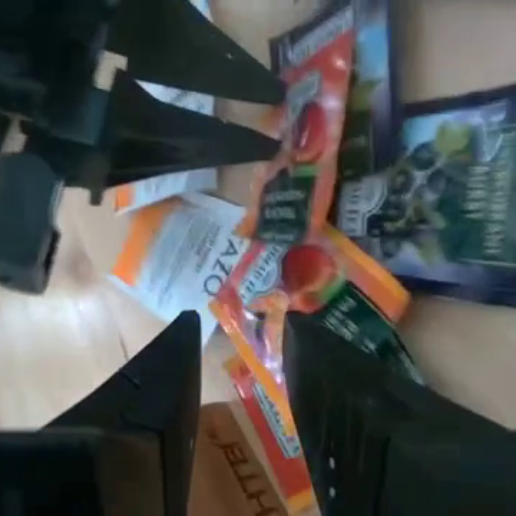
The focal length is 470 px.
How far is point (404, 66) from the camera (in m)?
0.162
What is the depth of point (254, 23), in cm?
21.7
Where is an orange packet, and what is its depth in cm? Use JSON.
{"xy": [280, 439], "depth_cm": 18.4}
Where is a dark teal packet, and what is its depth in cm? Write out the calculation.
Location: (447, 214)
Endpoints: (430, 293), (464, 95)
Size in pixels = sqrt((464 - 430)^2 + (293 - 95)^2) = 201 px
Physical size: about 6.4 cm
Distance = focal length * physical size / size in pixels = 470 * 6.4 / 201 = 15.0 cm
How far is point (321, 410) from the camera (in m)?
0.085
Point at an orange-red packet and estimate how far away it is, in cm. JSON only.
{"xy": [317, 278], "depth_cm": 17.6}
